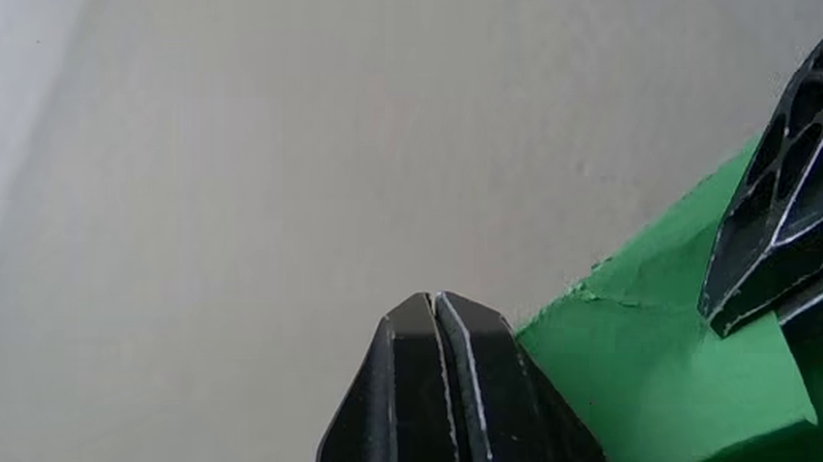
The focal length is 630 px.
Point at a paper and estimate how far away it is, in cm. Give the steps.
Pixel: (670, 395)
Endpoints: (634, 240), (766, 435)
Span in the image = √((766 - 634)² + (435 - 240)²) = 235 px
Real span ≈ 3.6 cm
Depth = focal length × real span / span in the image = 630 × 3.6 / 235 = 9.7 cm
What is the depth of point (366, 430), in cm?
6.5
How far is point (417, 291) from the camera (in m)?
0.115
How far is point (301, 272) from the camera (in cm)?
12.2
